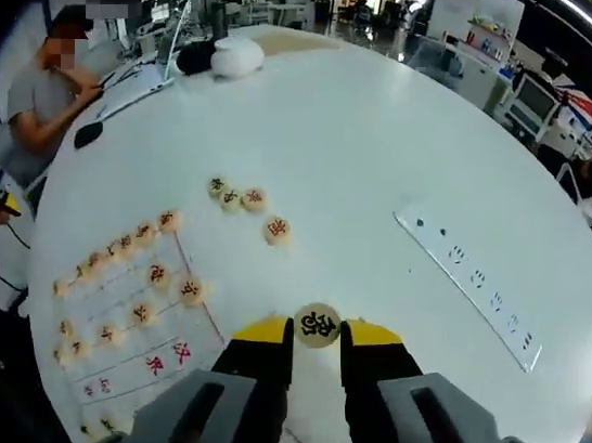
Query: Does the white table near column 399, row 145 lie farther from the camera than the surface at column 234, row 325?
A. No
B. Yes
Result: B
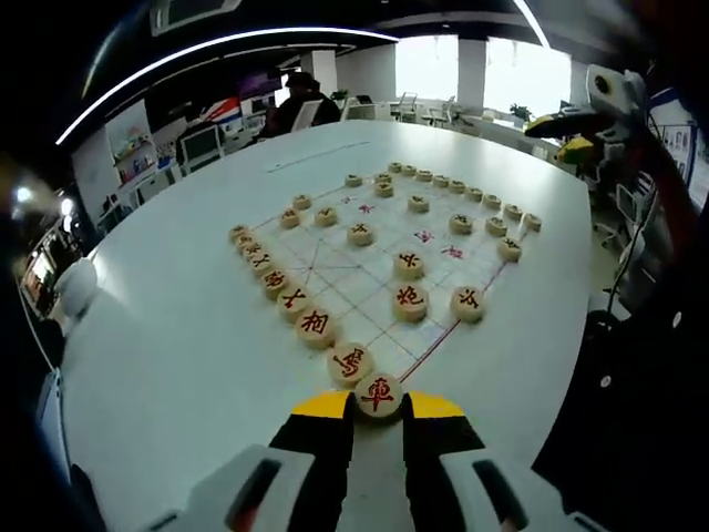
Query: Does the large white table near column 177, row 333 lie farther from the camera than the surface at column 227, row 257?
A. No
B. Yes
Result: A
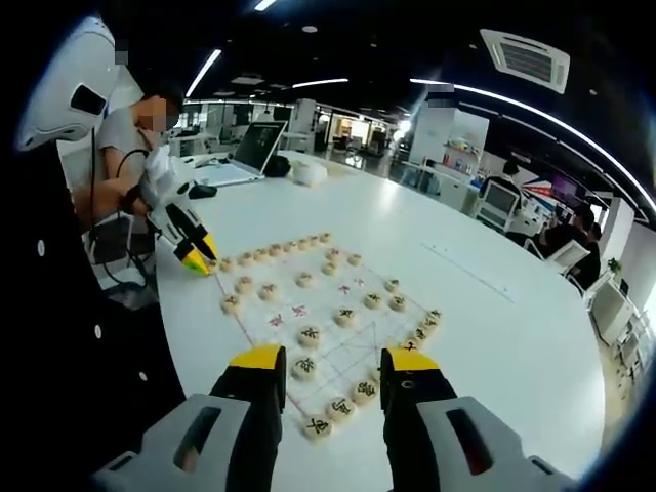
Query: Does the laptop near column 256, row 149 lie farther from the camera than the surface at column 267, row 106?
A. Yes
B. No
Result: B
